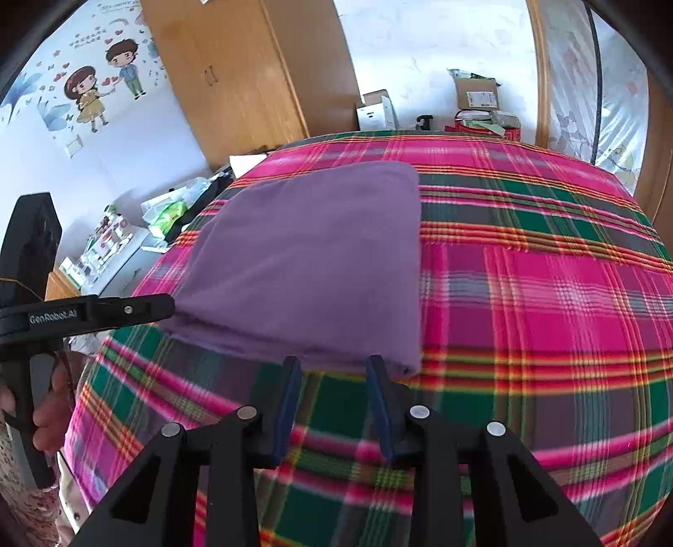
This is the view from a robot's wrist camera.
Give me the range from the camera to the cardboard boxes at <475, 99>. Answer: ~75.0 cm
Camera-to-spot at pixel <383, 106> range? Answer: ~104.2 cm
camera to the spot at pixel <313, 283> distance pls Answer: ~17.0 cm
